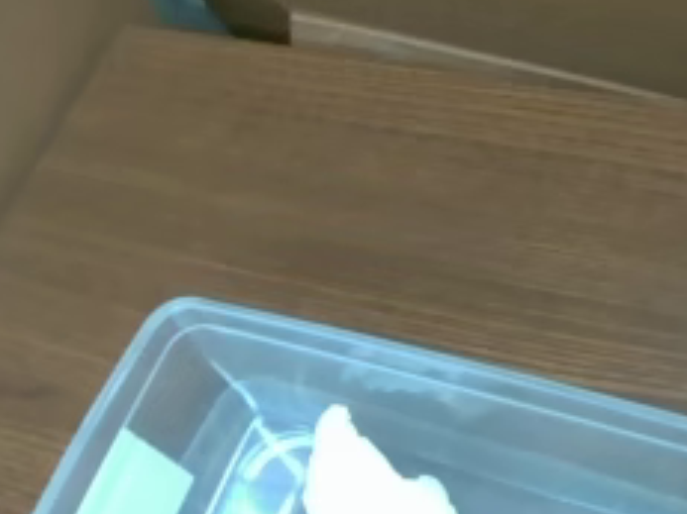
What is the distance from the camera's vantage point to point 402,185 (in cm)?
55.0

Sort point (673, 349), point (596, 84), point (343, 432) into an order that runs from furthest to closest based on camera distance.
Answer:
point (596, 84) → point (673, 349) → point (343, 432)

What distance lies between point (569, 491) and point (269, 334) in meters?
0.149

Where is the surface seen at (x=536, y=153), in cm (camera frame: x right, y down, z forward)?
(10.7, -5.7, 53.2)

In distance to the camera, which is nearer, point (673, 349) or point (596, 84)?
point (673, 349)

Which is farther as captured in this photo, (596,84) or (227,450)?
(596,84)

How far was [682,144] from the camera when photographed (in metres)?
0.506

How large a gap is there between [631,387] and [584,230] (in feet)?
0.306

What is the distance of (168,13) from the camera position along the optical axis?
74.8 centimetres

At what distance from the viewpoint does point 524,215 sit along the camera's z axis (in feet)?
1.686

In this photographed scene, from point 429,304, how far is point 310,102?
0.171m

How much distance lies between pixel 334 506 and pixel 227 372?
85 mm

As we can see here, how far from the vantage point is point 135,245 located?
58.9 centimetres

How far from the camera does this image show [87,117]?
662 mm

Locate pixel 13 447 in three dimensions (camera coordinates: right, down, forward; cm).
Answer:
(-17.9, 10.4, 53.5)

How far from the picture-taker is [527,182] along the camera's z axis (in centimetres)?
52.5

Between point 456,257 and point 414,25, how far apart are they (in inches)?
7.19

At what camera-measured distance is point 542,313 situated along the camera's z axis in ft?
1.575

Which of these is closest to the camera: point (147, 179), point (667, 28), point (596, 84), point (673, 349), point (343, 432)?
point (343, 432)

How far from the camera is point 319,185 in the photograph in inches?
22.40

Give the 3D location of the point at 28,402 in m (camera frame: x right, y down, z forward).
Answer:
(-0.175, 0.082, 0.549)

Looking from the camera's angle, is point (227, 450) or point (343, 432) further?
point (227, 450)

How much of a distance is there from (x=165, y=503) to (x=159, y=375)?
0.063 meters
